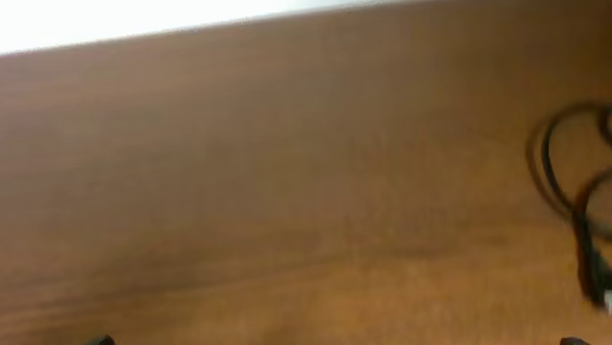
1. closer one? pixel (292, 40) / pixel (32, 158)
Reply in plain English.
Looks like pixel (32, 158).
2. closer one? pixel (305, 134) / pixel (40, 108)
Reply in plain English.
Looks like pixel (305, 134).
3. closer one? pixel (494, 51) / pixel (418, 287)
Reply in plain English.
Looks like pixel (418, 287).
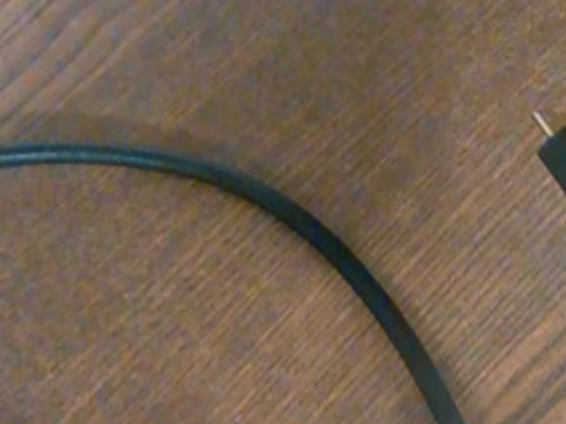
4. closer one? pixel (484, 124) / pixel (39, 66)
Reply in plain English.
Looks like pixel (484, 124).
